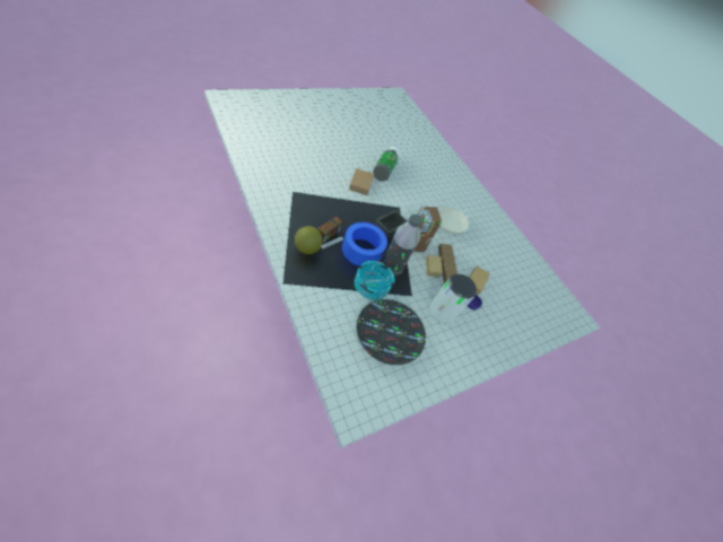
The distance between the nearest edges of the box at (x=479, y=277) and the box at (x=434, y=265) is 0.068 metres.
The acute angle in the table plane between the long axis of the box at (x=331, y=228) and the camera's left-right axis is 50 deg.
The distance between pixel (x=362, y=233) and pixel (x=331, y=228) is 0.084 metres.
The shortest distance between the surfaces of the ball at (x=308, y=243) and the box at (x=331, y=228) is 0.009 metres.
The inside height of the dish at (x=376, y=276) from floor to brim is 0.032 metres.
